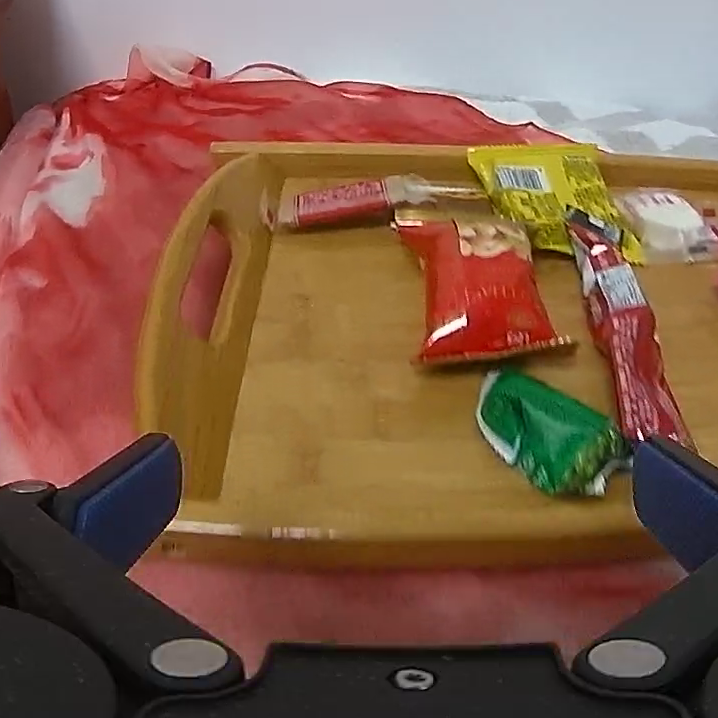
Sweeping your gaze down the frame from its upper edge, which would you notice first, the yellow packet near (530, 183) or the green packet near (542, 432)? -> the yellow packet
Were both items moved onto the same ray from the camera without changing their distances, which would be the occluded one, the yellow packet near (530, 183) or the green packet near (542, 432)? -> the yellow packet
